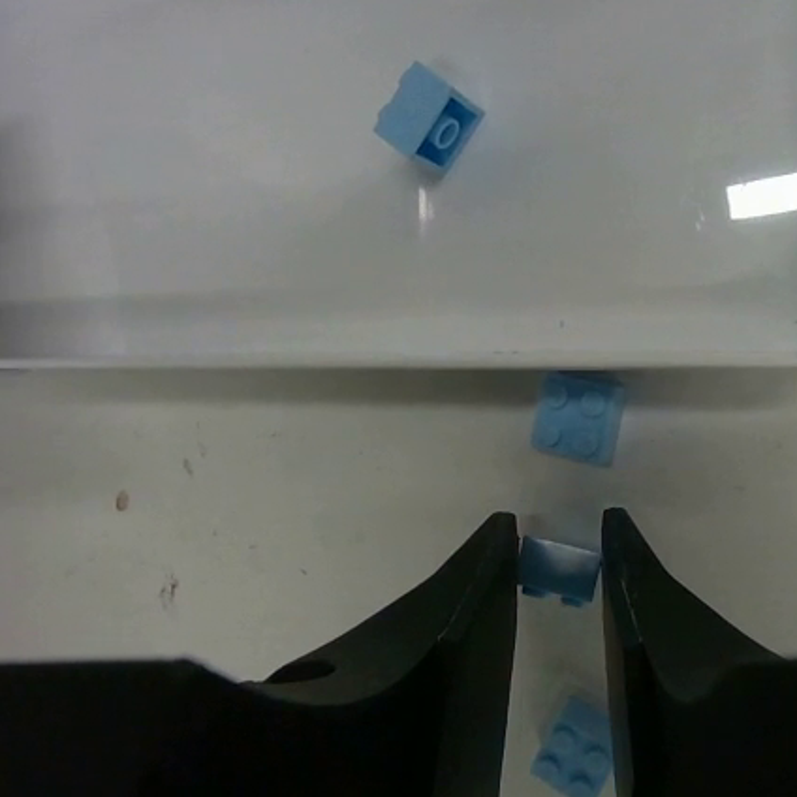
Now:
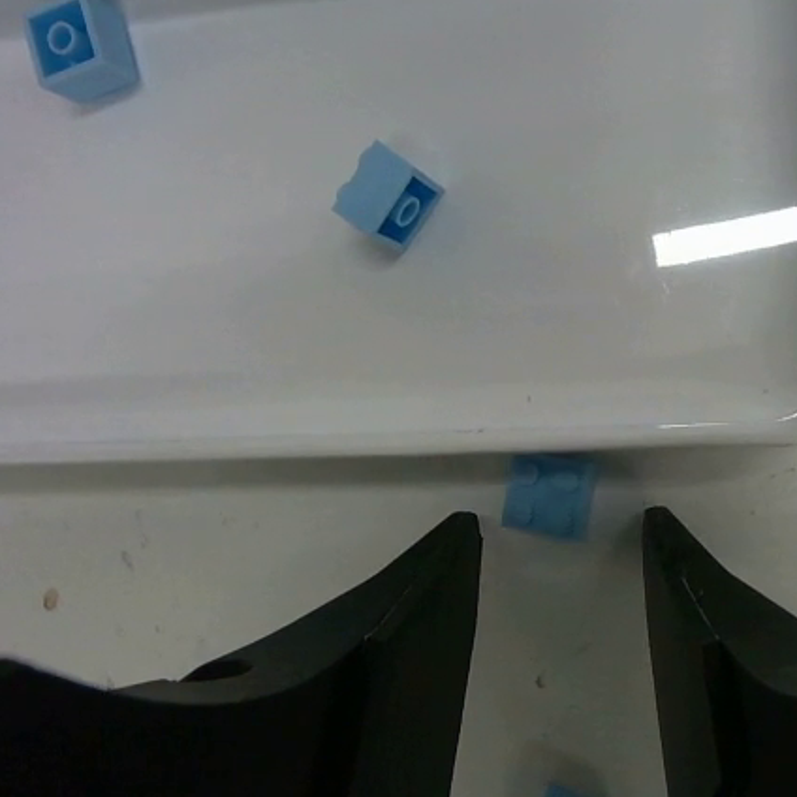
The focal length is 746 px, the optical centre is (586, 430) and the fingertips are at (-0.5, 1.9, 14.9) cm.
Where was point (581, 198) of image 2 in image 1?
[620, 124]
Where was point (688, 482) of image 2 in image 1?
[718, 409]
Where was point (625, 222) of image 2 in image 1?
[662, 150]
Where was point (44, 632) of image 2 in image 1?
[116, 532]
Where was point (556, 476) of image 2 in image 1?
[584, 399]
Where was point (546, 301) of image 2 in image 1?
[581, 227]
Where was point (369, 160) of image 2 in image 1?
[409, 82]
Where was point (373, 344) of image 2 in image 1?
[413, 265]
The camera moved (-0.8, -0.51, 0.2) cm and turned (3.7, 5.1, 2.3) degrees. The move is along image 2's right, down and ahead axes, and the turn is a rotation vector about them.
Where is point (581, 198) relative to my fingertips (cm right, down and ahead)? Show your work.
Same point in image 1: (620, 124)
Lens distortion: small
Corrected for the turn = (620, 124) rotated by (-3.7, -5.1, -2.3) degrees = (542, 179)
Disparity in x = 542 - 581 = -39 px
Pixels from centre = 542 - 586 = -44 px
Depth = (focal length * move right - pixels from centre * move ahead) / disparity = (746 * (-0.8) - (-44) * 0.2) / (-39) = (-596.8 - (-8.8)) / (-39) = -588 / (-39) = 15.1 cm
Right of the camera = (x - centre x) * depth / focal length = (581 - 586) * 15.1 / 746 = -0.1 cm
Down from the camera = (y - centre y) * depth / focal length = (198 - 430) * 15.1 / 746 = -4.7 cm
From the fingertips = (right, down, depth) - fingertips = (-0.1, -4.7, 15.1) - (-0.5, 1.9, 14.9) = (0.4, -6.6, 0.2) cm
Is that point where the fingertips would close? no
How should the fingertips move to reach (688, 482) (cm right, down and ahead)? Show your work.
Same point in image 1: (718, 409)
Lens distortion: small
Corrected for the turn = (718, 409) rotated by (-3.7, -5.1, -2.3) degrees = (650, 453)
Disparity in x = 650 - 688 = -38 px
Pixels from centre = 650 - 586 = 64 px
Depth = (focal length * move right - pixels from centre * move ahead) / disparity = (746 * (-0.8) - 64 * 0.2) / (-38) = (-596.8 - 12.8) / (-38) = -609.6 / (-38) = 16.0 cm
Right of the camera = (x - centre x) * depth / focal length = (688 - 586) * 16.0 / 746 = 2.2 cm
Down from the camera = (y - centre y) * depth / focal length = (482 - 430) * 16.0 / 746 = 1.1 cm
From the fingertips = (right, down, depth) - fingertips = (2.2, 1.1, 16.0) - (-0.5, 1.9, 14.9) = (2.7, -0.8, 1.1) cm
Is that point where the fingertips would close? maybe
